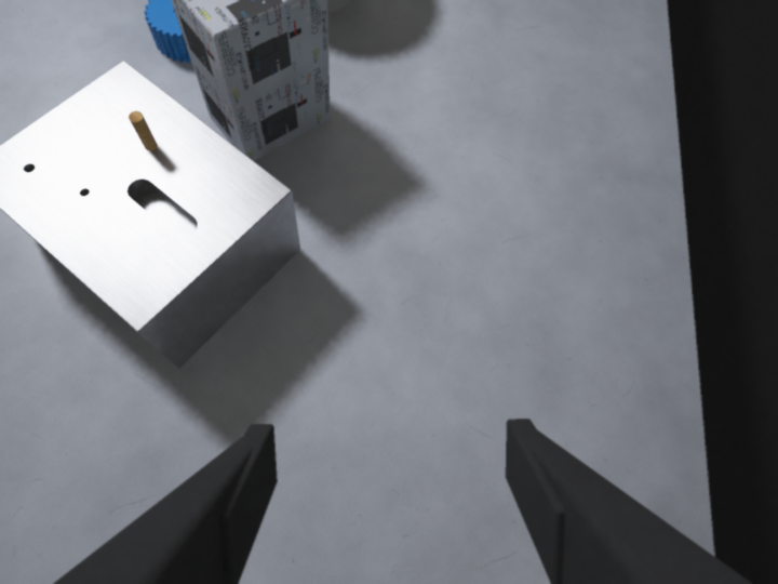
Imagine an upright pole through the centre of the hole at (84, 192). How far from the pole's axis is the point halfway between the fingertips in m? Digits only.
0.18
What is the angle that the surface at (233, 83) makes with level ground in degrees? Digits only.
90
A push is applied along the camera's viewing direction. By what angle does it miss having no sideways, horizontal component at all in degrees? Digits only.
23
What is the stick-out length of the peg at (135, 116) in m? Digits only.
0.02
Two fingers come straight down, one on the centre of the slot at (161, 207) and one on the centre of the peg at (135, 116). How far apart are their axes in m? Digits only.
0.04
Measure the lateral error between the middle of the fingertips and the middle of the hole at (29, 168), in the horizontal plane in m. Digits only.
0.21
